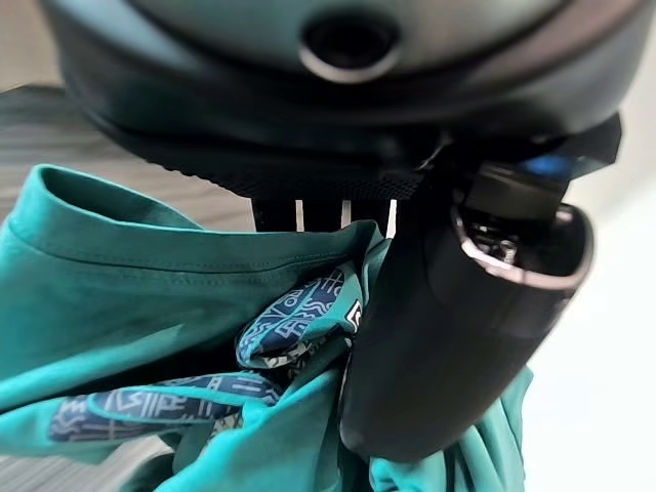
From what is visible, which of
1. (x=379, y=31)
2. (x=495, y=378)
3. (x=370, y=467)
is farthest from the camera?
(x=370, y=467)

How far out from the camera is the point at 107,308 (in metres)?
0.08

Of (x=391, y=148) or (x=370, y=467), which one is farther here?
(x=370, y=467)

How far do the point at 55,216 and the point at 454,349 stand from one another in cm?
9.1

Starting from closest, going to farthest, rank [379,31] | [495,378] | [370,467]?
[379,31], [495,378], [370,467]

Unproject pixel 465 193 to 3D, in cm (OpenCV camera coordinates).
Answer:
(2.3, -1.2, 5.9)

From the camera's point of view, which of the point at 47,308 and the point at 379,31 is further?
the point at 47,308

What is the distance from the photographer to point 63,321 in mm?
80

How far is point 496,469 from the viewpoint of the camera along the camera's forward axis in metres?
0.10

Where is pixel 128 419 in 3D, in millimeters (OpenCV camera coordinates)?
(-52, 40, 76)

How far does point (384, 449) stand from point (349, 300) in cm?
3.8

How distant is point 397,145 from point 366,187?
20 mm

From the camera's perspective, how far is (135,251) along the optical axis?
78 millimetres

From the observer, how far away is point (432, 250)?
5.6 centimetres

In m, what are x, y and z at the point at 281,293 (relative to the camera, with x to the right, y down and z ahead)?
(-0.018, 0.011, 0.094)

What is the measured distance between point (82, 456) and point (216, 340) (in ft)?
0.14

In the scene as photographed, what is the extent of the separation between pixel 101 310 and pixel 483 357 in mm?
91

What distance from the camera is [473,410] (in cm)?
6.7

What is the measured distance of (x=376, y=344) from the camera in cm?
6.8

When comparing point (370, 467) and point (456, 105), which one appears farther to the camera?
point (370, 467)

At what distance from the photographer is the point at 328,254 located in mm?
100

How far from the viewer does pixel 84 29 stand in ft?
0.13
